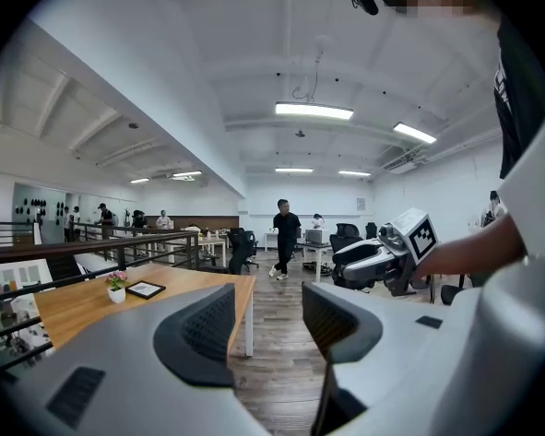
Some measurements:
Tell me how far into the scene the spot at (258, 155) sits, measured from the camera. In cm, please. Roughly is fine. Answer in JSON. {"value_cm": 432}
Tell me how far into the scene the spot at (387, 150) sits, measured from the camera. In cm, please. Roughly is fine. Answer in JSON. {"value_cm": 354}
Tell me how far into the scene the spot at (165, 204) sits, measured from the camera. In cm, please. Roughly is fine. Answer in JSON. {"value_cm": 507}
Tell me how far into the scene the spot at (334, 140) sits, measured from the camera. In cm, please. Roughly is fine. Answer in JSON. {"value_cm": 346}
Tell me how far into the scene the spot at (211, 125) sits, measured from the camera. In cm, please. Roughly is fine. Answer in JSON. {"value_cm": 222}
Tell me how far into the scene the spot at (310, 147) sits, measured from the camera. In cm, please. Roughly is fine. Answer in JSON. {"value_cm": 391}
